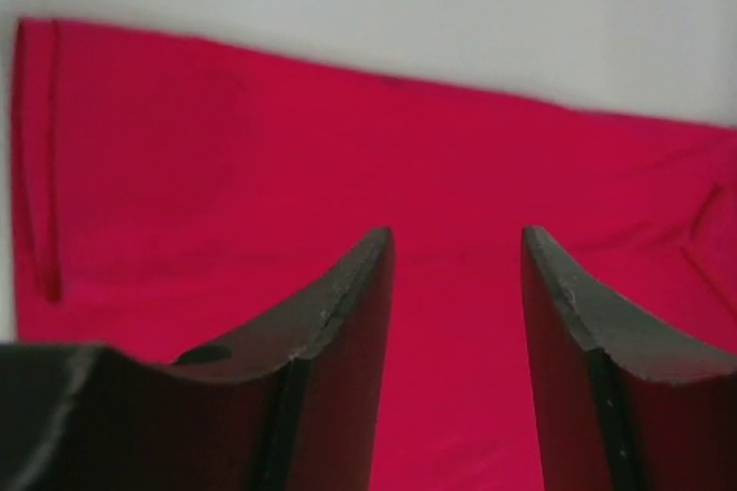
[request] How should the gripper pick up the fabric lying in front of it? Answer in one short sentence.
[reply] Pinch a raised fold or an edge of the fabric gently, then lift it slowly.
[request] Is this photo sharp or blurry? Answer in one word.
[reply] Blurry
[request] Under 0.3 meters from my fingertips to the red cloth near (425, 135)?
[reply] yes
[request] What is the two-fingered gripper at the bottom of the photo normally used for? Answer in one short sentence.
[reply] It is used to grasp, hold and move objects.
